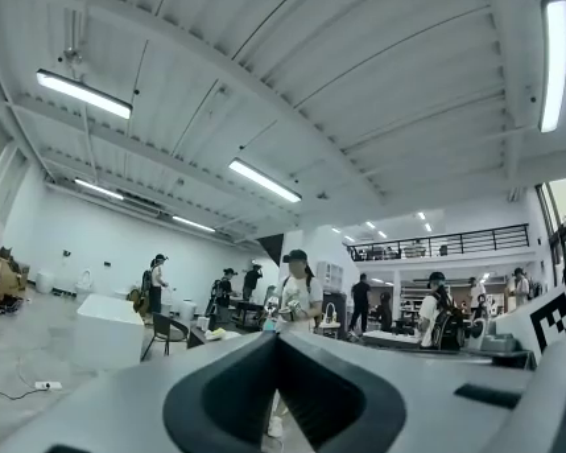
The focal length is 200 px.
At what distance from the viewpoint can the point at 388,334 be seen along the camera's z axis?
93.47 inches

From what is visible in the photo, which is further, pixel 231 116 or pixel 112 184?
pixel 112 184

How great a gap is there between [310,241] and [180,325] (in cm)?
286.4

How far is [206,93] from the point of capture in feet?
5.681

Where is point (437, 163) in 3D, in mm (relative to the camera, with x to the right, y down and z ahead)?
(1946, -826, 2130)

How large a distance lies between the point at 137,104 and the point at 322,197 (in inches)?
103.56

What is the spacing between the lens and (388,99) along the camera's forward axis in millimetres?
1547

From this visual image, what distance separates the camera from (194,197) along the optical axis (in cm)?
420.2

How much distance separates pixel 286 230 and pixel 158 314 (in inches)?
122.33

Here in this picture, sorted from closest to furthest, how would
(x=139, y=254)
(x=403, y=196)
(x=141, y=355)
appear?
1. (x=141, y=355)
2. (x=403, y=196)
3. (x=139, y=254)

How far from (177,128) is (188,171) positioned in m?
0.834

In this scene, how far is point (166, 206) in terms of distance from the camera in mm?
4292

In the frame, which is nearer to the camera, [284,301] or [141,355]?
[284,301]

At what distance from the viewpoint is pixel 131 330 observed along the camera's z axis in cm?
165.1

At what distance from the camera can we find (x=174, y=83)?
161.0 centimetres

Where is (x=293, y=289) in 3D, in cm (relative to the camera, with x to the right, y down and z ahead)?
(9.7, 57.4, 174.9)

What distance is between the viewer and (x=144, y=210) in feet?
13.510

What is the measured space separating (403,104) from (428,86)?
28.9cm

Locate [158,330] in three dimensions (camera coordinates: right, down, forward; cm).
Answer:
(-153.6, 127.5, 203.5)

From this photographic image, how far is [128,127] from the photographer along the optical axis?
216.8 cm

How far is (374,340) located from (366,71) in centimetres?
296.8

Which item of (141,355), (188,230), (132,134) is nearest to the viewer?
(141,355)

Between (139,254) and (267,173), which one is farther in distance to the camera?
(139,254)
